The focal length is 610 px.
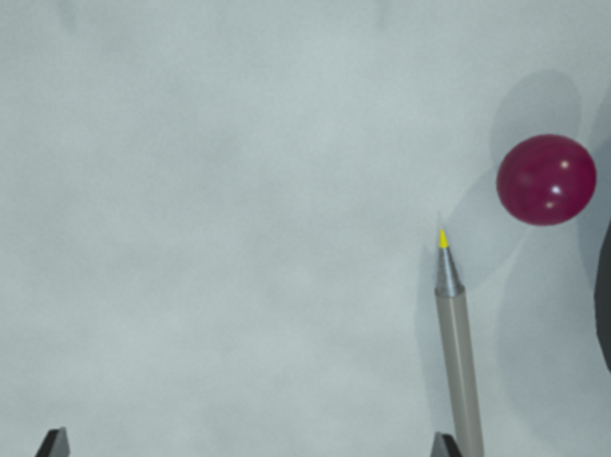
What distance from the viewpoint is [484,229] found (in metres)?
0.214

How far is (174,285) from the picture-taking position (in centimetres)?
21.2

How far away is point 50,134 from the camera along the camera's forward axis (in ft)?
0.610

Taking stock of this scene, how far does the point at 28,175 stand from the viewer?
0.625 ft

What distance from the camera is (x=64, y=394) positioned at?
0.228 meters

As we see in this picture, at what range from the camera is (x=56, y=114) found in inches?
7.23

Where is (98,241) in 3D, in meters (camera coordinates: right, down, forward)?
(-0.070, 0.004, 0.202)

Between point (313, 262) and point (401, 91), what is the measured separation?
2.48 inches

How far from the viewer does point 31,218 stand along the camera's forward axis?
0.196 meters

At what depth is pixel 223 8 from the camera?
0.579 feet

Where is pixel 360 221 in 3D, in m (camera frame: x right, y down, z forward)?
(0.018, -0.002, 0.208)

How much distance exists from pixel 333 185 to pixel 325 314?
0.050 m

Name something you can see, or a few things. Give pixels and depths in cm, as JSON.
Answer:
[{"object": "ball", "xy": [546, 179], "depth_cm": 18.0}, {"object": "pen", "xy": [459, 361], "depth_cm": 22.4}]
